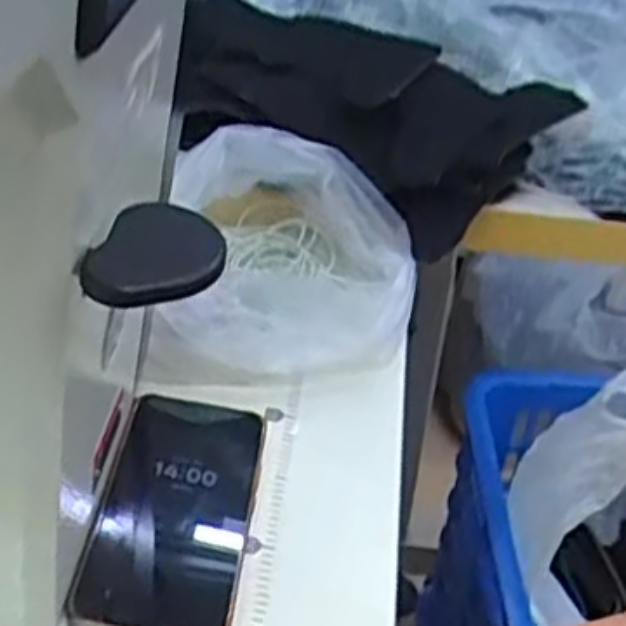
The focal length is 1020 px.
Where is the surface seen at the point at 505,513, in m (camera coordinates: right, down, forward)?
(0.142, 0.148, 0.759)

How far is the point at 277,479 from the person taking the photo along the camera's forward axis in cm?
55.6

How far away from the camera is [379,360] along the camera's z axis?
24.39 inches

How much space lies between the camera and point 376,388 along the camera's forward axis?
1.986 ft

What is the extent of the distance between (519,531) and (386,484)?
0.658 ft

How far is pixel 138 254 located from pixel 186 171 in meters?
0.307

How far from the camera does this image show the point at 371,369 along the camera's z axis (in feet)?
2.017

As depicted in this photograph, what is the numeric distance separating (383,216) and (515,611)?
288 mm

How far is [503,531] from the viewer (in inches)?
29.69

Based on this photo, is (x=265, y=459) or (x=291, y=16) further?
(x=291, y=16)

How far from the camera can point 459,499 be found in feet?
3.195

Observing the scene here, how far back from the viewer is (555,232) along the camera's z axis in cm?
74.9

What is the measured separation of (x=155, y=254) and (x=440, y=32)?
0.479 metres

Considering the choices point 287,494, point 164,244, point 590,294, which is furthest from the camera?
point 590,294

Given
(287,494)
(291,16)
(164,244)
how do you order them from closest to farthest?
(164,244) < (287,494) < (291,16)

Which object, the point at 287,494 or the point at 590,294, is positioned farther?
the point at 590,294

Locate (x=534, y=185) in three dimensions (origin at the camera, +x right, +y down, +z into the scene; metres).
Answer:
(0.154, -0.089, 0.722)

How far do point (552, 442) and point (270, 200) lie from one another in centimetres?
26.7

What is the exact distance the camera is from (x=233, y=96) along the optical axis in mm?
761

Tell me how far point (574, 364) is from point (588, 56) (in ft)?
2.560

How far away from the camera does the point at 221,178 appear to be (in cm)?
66.3

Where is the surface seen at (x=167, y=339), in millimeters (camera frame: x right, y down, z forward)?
(-84, 16, 592)
